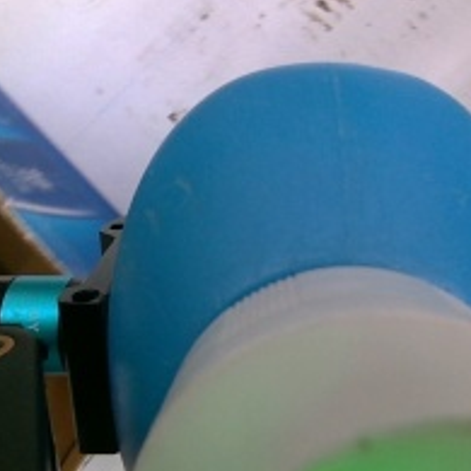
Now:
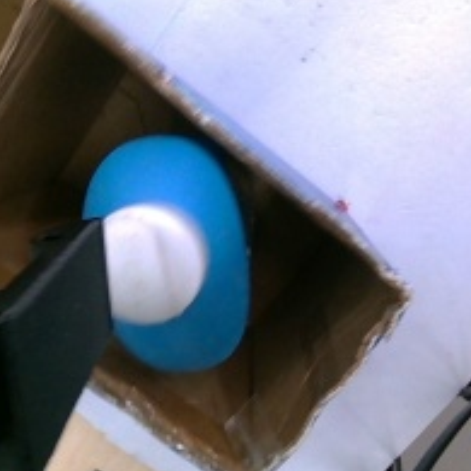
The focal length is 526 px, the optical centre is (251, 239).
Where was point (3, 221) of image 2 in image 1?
out of view
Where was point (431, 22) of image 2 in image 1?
hidden
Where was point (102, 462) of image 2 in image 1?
out of view
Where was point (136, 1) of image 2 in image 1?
[58, 112]
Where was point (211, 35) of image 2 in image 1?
[113, 146]
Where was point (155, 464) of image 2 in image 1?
out of view
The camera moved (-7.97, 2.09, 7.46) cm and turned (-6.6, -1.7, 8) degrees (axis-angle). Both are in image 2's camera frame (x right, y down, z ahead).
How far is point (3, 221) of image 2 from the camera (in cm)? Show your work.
Match in image 1: out of view, so can't triangulate
Depth ≈ 22.5 cm
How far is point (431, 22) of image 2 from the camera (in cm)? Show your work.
Match in image 1: hidden, so can't triangulate
Depth ≈ 30.8 cm
